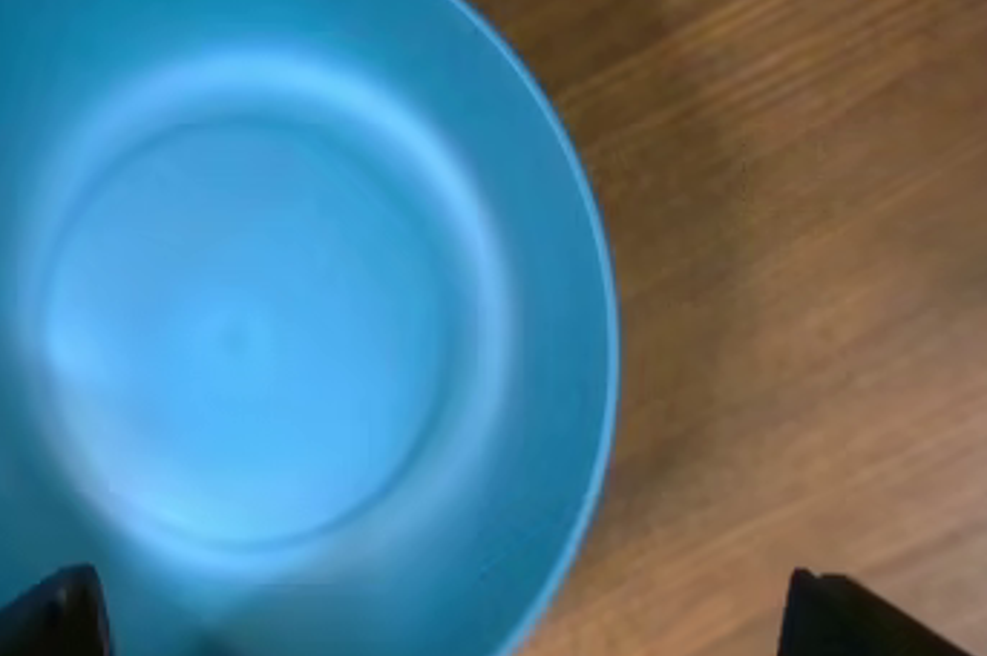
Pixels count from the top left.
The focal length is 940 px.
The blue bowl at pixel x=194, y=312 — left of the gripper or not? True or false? True.
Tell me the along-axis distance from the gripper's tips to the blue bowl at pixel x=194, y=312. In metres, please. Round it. About 0.16m.
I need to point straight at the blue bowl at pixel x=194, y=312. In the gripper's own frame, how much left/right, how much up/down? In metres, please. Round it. 0.08m left / 0.05m down.
